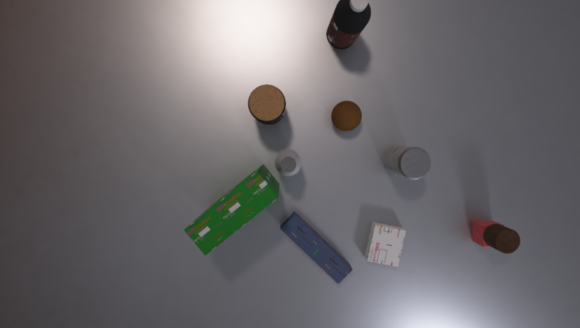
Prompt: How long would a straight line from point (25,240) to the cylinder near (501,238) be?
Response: about 41.5in

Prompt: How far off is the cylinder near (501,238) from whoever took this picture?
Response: about 30.4in

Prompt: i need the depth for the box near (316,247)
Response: about 32.5in

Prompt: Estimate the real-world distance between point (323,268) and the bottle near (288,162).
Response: about 11.1in

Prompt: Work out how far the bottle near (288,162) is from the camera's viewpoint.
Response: about 27.5in

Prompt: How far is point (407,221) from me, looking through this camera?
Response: about 34.0in

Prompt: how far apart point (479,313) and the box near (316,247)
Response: about 17.0in

